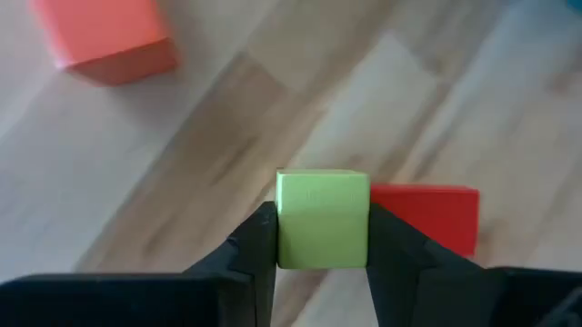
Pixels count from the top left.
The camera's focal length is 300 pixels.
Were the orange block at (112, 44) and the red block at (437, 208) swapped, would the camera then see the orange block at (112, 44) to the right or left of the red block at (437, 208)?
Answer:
right
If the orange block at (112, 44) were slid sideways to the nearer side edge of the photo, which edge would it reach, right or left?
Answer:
left
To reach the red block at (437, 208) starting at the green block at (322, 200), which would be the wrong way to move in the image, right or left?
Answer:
left
